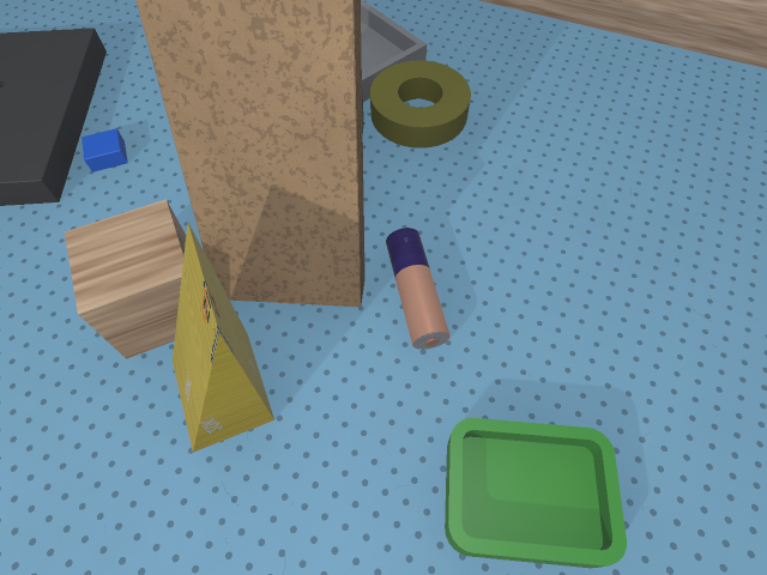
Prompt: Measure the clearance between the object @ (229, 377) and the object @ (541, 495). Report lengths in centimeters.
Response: 9 cm

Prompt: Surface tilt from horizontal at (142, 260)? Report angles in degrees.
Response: 0°

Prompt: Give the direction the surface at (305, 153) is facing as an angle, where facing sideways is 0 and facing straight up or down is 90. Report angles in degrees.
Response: 18°

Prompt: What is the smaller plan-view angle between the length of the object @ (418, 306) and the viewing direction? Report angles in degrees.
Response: 11°

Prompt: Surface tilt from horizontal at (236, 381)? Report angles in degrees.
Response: 90°

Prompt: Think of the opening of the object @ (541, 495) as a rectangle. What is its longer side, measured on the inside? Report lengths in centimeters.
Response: 6 cm

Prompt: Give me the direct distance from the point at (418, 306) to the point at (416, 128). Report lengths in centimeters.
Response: 14 cm

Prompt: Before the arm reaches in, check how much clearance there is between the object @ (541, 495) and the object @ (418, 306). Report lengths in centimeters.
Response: 5 cm

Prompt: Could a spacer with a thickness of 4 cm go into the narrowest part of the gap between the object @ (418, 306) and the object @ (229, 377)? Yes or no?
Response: yes

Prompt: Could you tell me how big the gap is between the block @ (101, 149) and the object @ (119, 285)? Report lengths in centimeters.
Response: 10 cm

